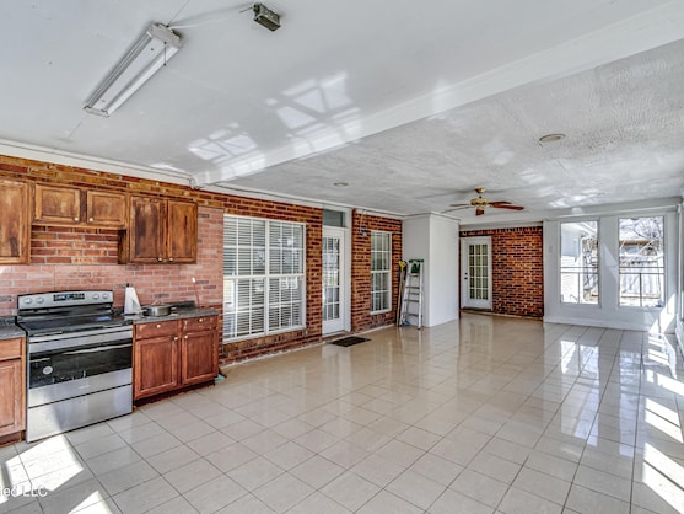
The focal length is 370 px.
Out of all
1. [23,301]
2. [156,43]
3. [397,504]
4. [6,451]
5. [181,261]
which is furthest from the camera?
[181,261]

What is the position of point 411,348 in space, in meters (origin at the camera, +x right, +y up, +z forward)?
(1.17, -1.53, 6.26)

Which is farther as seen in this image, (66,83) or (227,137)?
(227,137)

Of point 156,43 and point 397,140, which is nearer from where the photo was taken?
point 156,43

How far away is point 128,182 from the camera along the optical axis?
14.1 feet

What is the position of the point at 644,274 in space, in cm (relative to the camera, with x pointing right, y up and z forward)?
(607, -36, 761)

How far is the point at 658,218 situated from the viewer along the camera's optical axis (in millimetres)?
7439

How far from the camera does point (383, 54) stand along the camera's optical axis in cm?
205

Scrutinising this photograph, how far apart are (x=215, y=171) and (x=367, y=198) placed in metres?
2.62

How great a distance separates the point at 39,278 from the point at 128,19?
10.0 ft

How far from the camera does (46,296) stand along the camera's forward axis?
3.60 metres

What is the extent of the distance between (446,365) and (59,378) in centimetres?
444

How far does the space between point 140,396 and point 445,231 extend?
22.6 ft

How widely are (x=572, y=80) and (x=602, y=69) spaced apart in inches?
6.1

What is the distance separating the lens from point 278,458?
112 inches

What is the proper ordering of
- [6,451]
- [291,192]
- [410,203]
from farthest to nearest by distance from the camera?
[410,203] > [291,192] > [6,451]

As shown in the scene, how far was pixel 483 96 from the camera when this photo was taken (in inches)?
91.0

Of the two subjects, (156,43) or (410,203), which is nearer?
(156,43)

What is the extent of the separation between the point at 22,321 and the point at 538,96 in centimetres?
463

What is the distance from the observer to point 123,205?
401 cm

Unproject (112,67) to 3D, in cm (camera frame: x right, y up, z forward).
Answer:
(-134, 111, 216)

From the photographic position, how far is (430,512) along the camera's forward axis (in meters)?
2.24

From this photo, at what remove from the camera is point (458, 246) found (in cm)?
929
